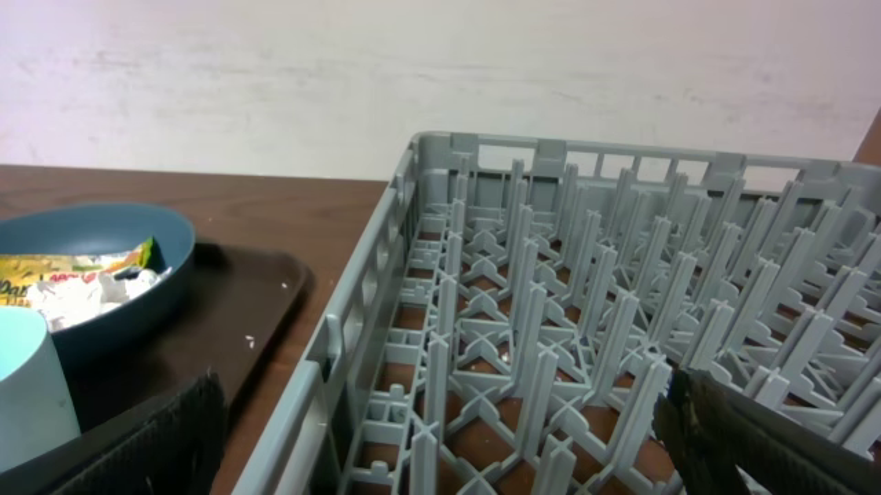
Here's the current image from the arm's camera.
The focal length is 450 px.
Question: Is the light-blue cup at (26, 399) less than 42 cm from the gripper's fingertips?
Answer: Yes.

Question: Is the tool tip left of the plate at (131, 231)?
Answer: No.

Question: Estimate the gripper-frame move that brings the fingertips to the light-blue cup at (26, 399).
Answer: 19.4 cm to the left; 8.2 cm down; 8.7 cm forward.

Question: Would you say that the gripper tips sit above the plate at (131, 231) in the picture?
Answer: No.

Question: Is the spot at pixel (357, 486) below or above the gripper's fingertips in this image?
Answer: Below.

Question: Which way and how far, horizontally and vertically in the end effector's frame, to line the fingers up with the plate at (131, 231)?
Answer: 28.5 cm to the left; 8.8 cm down.

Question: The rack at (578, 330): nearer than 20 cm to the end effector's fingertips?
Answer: No.

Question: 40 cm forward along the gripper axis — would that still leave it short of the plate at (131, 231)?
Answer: No.

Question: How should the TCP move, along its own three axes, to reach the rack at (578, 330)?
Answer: 10.8 cm to the right; 13.0 cm down; 21.2 cm forward.

